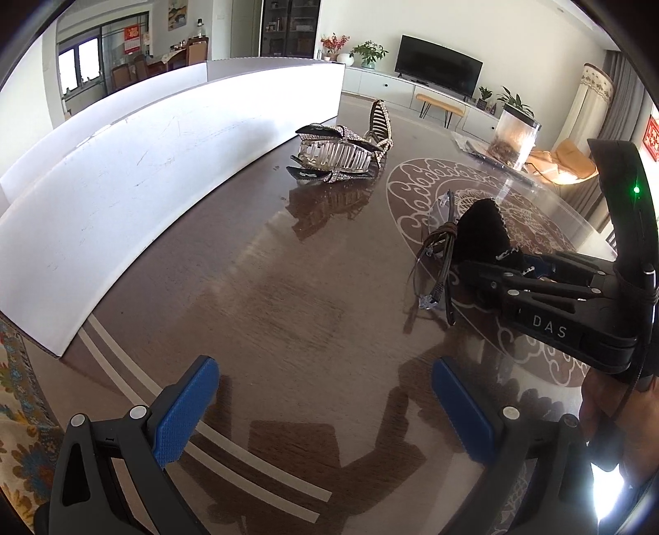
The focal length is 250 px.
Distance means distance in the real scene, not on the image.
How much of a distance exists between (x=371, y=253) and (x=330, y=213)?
0.168 feet

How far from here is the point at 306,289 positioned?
6.19 inches

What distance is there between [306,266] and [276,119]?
0.623ft

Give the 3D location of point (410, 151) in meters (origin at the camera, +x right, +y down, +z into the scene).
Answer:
(0.125, -0.191, 0.310)

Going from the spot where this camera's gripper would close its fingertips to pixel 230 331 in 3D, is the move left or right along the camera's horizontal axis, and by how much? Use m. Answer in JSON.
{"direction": "left", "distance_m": 0.052}

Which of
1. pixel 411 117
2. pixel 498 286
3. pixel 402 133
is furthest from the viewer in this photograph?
pixel 411 117

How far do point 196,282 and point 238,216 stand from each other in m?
0.07

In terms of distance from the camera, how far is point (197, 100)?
0.13 meters

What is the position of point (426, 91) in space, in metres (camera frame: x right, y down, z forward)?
(1.079, -2.009, 1.879)

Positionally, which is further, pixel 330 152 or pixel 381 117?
pixel 381 117

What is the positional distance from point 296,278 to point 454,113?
2.86m

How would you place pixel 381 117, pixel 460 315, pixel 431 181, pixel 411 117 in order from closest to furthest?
pixel 460 315
pixel 381 117
pixel 431 181
pixel 411 117

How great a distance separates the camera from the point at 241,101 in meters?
0.17

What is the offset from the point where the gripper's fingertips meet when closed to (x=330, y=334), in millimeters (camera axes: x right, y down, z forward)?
(5, -7, 11)

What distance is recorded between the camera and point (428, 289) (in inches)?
6.62

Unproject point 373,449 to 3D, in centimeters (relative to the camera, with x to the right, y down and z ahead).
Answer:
(2.6, 8.2, 10.6)

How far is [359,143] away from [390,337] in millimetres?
165

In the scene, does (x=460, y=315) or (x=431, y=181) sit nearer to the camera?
(x=460, y=315)

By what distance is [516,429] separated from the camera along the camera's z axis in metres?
0.05

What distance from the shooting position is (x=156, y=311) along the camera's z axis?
0.443 ft

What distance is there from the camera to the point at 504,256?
15.2cm

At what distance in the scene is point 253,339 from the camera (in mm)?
134

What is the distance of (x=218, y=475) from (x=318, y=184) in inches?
9.35

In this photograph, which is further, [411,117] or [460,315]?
[411,117]

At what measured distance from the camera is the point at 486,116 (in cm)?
176.2

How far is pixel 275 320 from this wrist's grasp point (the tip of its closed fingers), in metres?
0.03

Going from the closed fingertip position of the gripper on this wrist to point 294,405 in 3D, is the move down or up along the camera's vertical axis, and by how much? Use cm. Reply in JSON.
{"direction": "down", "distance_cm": 2.5}
